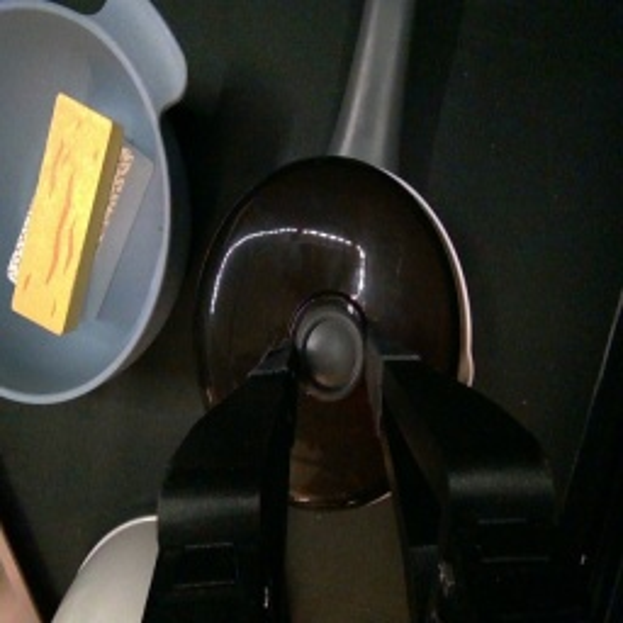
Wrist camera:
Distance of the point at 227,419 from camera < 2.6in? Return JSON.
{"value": false}
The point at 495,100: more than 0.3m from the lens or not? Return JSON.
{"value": false}
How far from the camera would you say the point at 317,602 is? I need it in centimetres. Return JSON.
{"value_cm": 21.2}
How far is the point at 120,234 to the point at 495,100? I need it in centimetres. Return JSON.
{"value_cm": 19.1}
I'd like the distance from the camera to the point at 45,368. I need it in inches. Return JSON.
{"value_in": 6.9}
